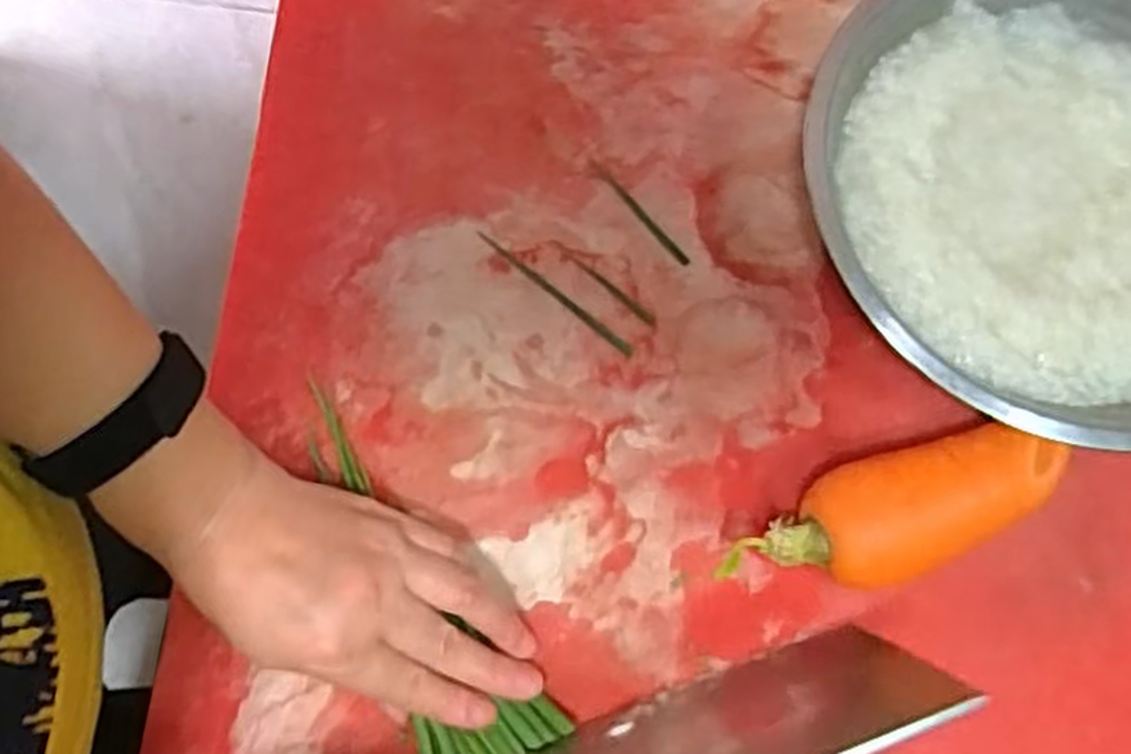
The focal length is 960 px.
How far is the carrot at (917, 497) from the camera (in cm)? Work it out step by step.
Edge pixels: (723, 564), (1067, 465)
True size ≈ 15.5 cm
Size in pixels = √((1067 - 723)² + (564 - 465)²) = 358 px
Depth = focal length · true size / size in pixels = 960 · 15.5 / 358 = 41.6 cm
